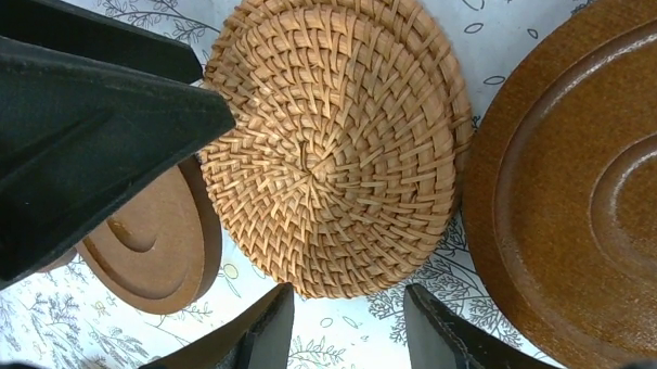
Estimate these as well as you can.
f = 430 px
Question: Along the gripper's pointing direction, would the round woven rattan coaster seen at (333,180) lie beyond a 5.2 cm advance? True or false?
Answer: False.

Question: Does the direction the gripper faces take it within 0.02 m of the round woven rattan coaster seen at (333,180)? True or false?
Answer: False.

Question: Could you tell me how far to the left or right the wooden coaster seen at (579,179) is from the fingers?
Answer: 6.1 cm right.

